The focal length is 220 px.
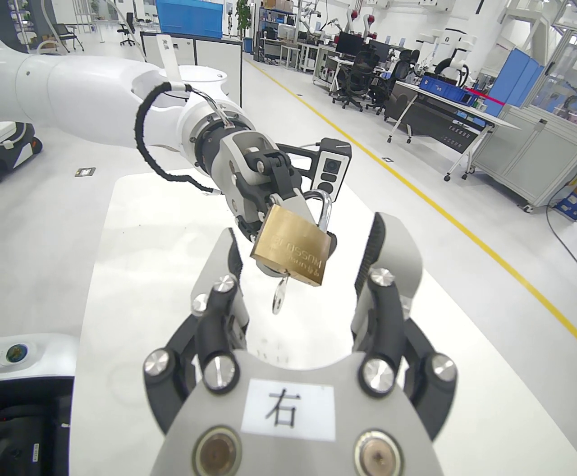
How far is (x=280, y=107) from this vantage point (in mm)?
3693

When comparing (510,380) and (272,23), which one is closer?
(510,380)

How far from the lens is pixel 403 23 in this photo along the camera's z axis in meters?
4.775

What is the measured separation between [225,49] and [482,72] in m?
5.319

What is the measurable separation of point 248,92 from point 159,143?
4.551 m

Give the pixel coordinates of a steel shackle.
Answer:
(325, 208)

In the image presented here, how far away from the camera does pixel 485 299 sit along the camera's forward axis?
1351 mm

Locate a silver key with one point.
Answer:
(280,296)

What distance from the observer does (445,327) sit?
1.177 feet

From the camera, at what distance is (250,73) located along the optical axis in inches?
194.85

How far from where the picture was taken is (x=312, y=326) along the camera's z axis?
334 mm

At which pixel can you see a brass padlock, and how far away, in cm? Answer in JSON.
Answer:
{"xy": [291, 246], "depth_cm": 11.9}

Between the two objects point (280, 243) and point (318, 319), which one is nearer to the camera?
point (280, 243)

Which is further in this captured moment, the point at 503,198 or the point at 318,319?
the point at 503,198

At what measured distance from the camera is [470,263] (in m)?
1.583

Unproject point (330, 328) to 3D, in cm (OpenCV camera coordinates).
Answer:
(6.5, 15.1, 33.5)

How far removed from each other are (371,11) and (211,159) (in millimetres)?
7733

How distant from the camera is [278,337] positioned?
12.45 inches

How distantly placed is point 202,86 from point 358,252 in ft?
1.280

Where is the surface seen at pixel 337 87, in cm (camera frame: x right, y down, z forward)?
(105.5, -301.7, 450.7)
